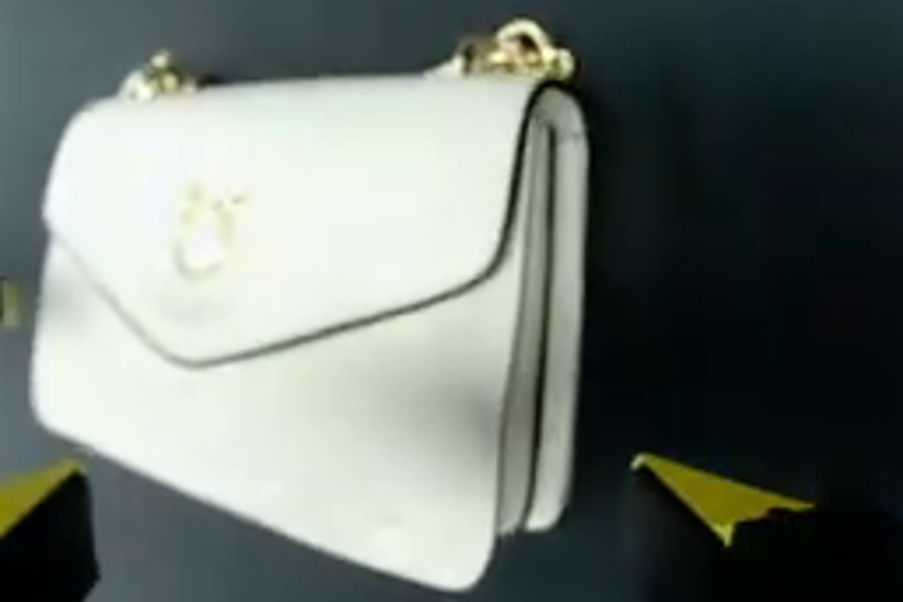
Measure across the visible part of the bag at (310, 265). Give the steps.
Actual span ≈ 13.3 cm
Endpoints: (299, 542), (318, 80)
Span in the image = √((318 − 299)² + (542 − 80)²) = 462 px
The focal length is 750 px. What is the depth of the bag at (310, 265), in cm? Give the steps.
Distance = focal length × actual span / span in the image = 750 × 13.3 / 462 = 21.6 cm
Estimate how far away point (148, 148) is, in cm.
24.9
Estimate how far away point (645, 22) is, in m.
0.205
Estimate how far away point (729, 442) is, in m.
0.181
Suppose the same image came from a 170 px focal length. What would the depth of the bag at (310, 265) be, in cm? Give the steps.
Distance = focal length × actual span / span in the image = 170 × 13.3 / 462 = 4.9 cm
